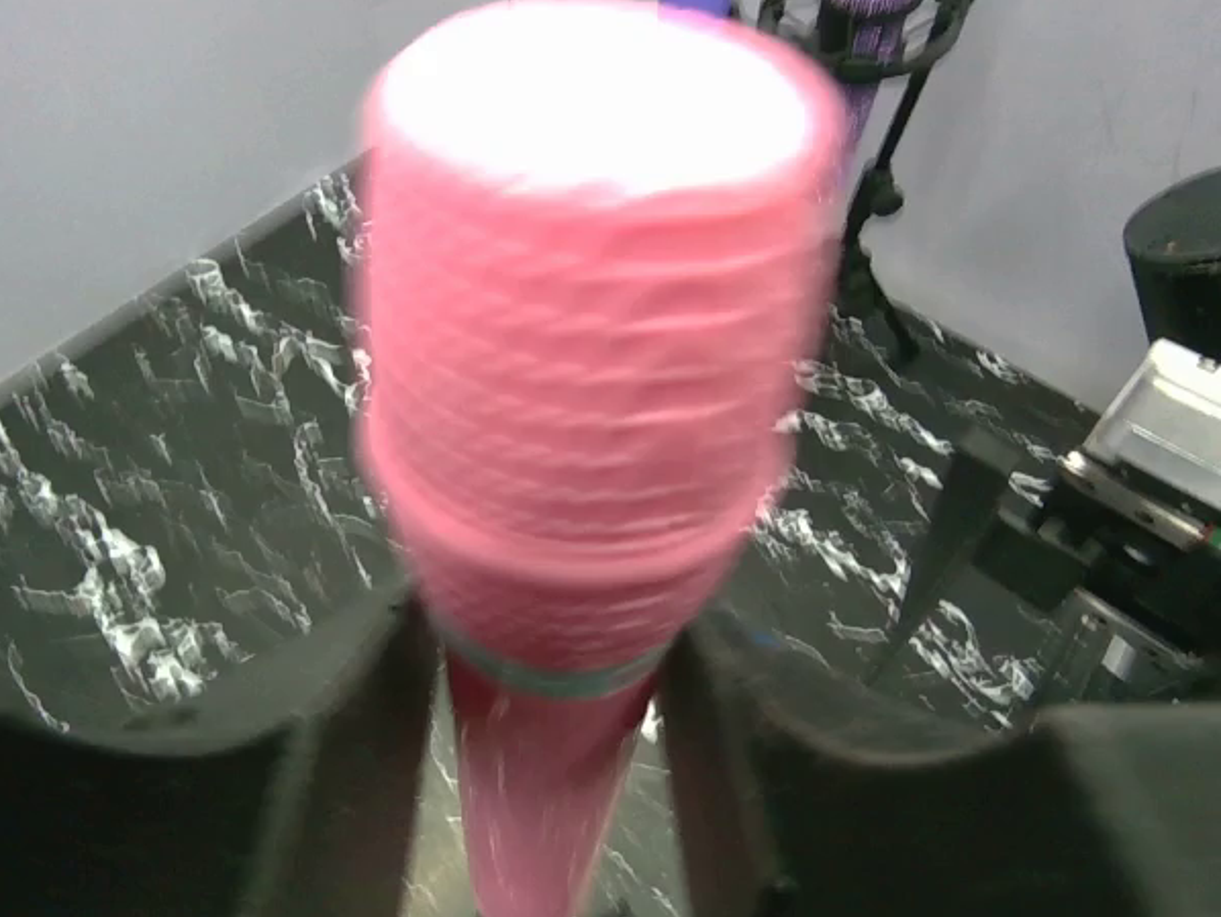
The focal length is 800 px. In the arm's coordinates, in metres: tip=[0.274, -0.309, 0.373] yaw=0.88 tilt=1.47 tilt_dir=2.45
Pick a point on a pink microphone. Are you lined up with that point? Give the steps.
Pink microphone: pixel (601, 268)
Spot straight below the gripper: (542, 571)
Gap right in the image ~ 0.000 m
Gap up in the image ~ -0.022 m (measured in the arm's xy plane; from this camera angle, the point appears above the landing spot)
Image right, in the arm's axes = (cos(yaw), sin(yaw)) = (cos(0.88), sin(0.88)) = (0.637, 0.771)
Image up, in the arm's axes = (-sin(yaw), cos(yaw)) = (-0.771, 0.637)
Move = gap right * image right + gap up * image up = 0.000 * (0.637, 0.771) + (-0.022) * (-0.771, 0.637) = (0.017, -0.014) m
New position = tip + move = (0.274, -0.309) + (0.017, -0.014) = (0.291, -0.323) m
Length of the move = sqrt(0.017**2 + (-0.014)**2) = 0.022 m
Lined up (within 0.02 m)? 0.022 >= 0.02, so no
